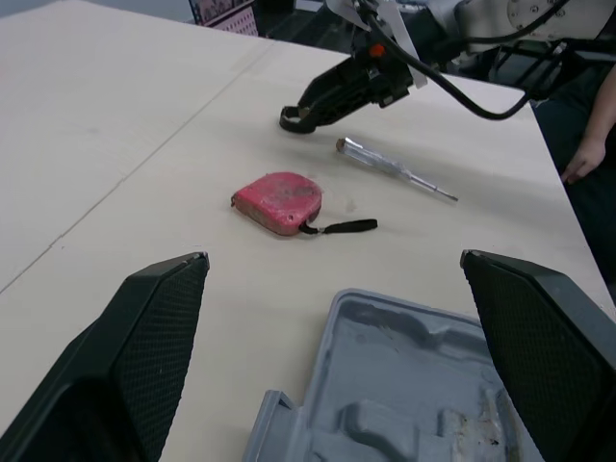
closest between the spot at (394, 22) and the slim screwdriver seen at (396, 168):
the spot at (394, 22)
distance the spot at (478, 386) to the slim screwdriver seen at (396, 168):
21.9cm
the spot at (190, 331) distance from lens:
8.9cm
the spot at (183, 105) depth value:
44.4cm
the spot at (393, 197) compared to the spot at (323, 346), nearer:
the spot at (323, 346)
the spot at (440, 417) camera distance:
19.6cm
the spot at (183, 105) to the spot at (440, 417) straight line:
40.7cm
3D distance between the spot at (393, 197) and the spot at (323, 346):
18.3cm
